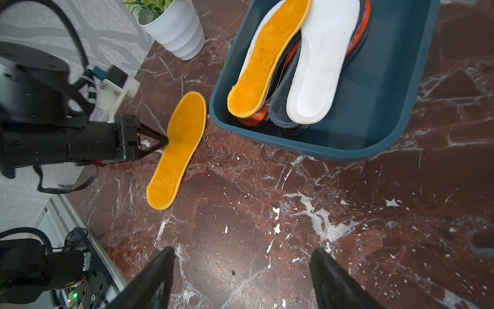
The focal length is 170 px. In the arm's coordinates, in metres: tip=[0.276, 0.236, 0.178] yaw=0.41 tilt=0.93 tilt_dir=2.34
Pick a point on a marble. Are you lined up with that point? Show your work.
Marble: at (398, 210)
Where the gripper would land if lowered straight down: (294, 241)
Offset right in the image ≈ 0.122 m
Offset up in the image ≈ 0.034 m
Image right, in the arm's axes = (cos(yaw), sin(yaw)) = (cos(0.41), sin(0.41)) = (0.917, 0.399)
Image up, in the arm's axes = (-sin(yaw), cos(yaw)) = (-0.399, 0.917)
Move = offset right · image right + offset up · image up = 0.122 · (0.917, 0.399) + 0.034 · (-0.399, 0.917) = (0.098, 0.080) m
New position = tip + move = (0.276, 0.236) + (0.098, 0.080) = (0.374, 0.316) m
Length of the move = √(0.098² + 0.080²) = 0.127 m
Lined up (within 0.02 m)? 0.127 ≥ 0.02, so no
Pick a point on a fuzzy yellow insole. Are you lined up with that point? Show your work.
Fuzzy yellow insole: at (187, 121)
Where the gripper would land if lowered straight down: (294, 241)
Offset right in the image ≈ -0.205 m
Offset up in the image ≈ 0.221 m
Image right, in the arm's axes = (cos(yaw), sin(yaw)) = (cos(0.41), sin(0.41)) = (0.917, 0.399)
Image up, in the arm's axes = (-sin(yaw), cos(yaw)) = (-0.399, 0.917)
Move = offset right · image right + offset up · image up = -0.205 · (0.917, 0.399) + 0.221 · (-0.399, 0.917) = (-0.276, 0.121) m
New position = tip + move = (0.276, 0.236) + (-0.276, 0.121) = (0.000, 0.357) m
Length of the move = √((-0.276)² + 0.121²) = 0.301 m
Lined up (within 0.02 m)? 0.301 ≥ 0.02, so no
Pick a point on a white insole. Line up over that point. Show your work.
White insole: at (330, 24)
Where the gripper would land if lowered straight down: (294, 241)
Offset right in the image ≈ 0.090 m
Offset up in the image ≈ 0.276 m
Image right, in the arm's axes = (cos(yaw), sin(yaw)) = (cos(0.41), sin(0.41)) = (0.917, 0.399)
Image up, in the arm's axes = (-sin(yaw), cos(yaw)) = (-0.399, 0.917)
Move = offset right · image right + offset up · image up = 0.090 · (0.917, 0.399) + 0.276 · (-0.399, 0.917) = (-0.028, 0.289) m
New position = tip + move = (0.276, 0.236) + (-0.028, 0.289) = (0.248, 0.525) m
Length of the move = √((-0.028)² + 0.289²) = 0.290 m
Lined up before the move (within 0.02 m)? 0.290 ≥ 0.02, so no
